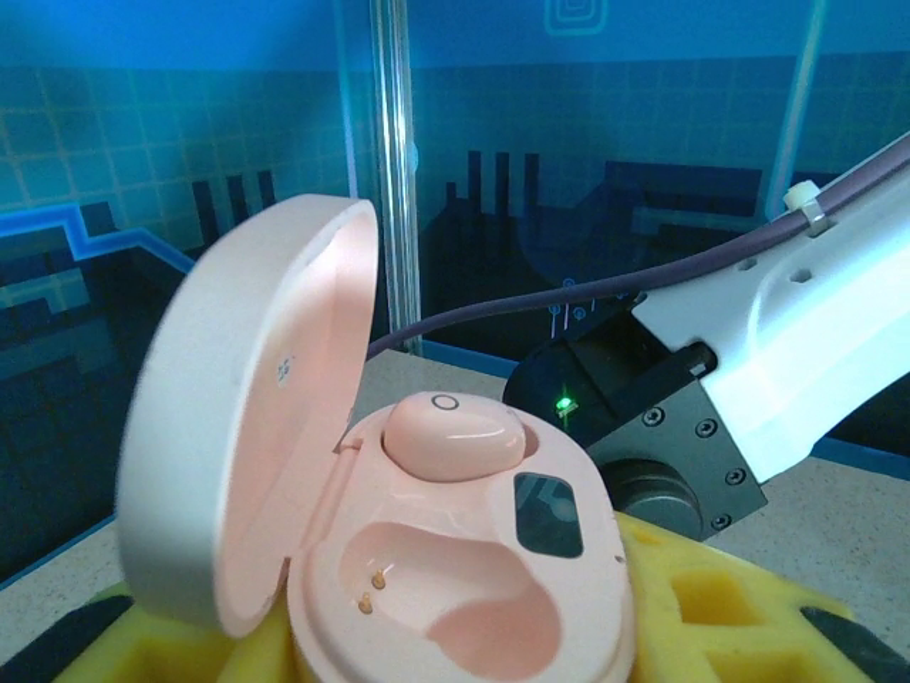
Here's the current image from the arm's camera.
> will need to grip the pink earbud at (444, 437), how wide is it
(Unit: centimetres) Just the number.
2.0
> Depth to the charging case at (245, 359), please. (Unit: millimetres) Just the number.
41
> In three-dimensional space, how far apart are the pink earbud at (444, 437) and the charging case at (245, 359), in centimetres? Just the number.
4.1
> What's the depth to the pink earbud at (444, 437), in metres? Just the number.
0.077
